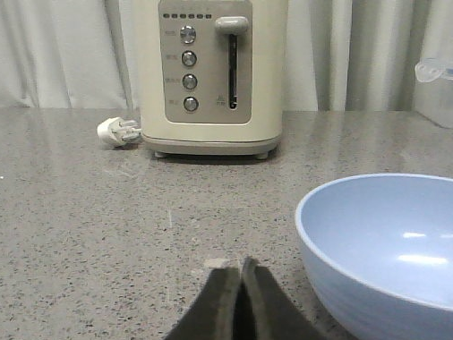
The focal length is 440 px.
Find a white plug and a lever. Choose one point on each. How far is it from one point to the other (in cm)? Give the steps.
White plug: pixel (117, 131), depth ≈ 48.9 cm
Lever: pixel (233, 25), depth ≈ 37.2 cm
Offset in the image plane ≈ 14.9 cm
Depth offset = 48.9 − 37.2 = 11.7 cm
Straight-line distance = √(offset in the image plane² + depth offset²) = √(14.9² + 11.7²) = 18.9 cm
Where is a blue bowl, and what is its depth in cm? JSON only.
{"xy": [417, 263], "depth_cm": 27.2}
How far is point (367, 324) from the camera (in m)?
0.185
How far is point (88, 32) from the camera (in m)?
0.651
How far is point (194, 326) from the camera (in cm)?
8.6
